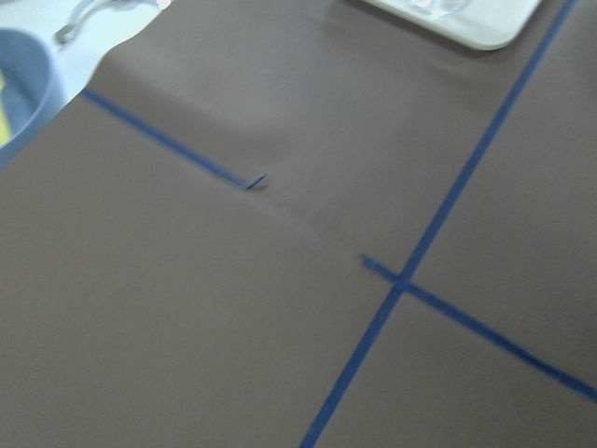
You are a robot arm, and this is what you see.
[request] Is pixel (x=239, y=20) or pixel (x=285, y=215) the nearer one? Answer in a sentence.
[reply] Pixel (x=285, y=215) is in front.
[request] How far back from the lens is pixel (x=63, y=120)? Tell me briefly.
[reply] 46.0 centimeters from the camera.
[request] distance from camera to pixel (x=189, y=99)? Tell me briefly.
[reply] Maybe 46.0 centimeters.
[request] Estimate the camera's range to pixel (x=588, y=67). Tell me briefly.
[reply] Roughly 44.1 centimeters.
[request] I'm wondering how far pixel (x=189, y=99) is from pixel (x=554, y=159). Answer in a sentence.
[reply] My estimate is 36.6 centimeters.
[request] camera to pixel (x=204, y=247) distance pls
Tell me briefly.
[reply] Maybe 39.7 centimeters.
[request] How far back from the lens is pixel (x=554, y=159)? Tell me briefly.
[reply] 40.6 centimeters from the camera.
